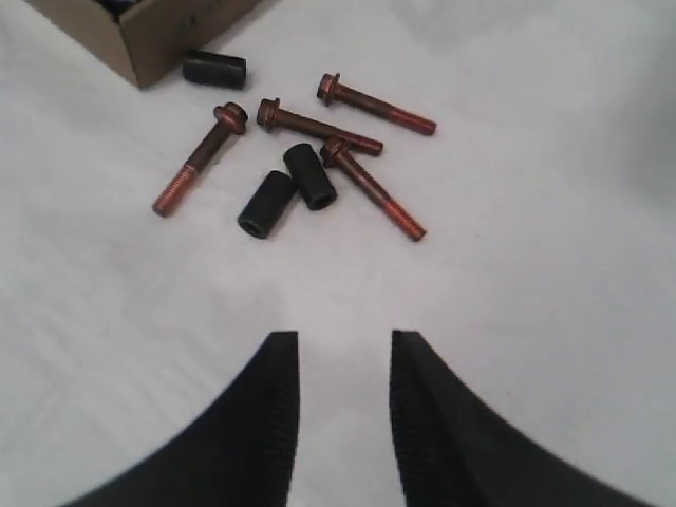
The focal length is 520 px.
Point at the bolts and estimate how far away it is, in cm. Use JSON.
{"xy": [359, 185], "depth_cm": 28.5}
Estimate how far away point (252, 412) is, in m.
0.08
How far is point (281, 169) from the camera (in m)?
0.29
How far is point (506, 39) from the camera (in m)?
0.36
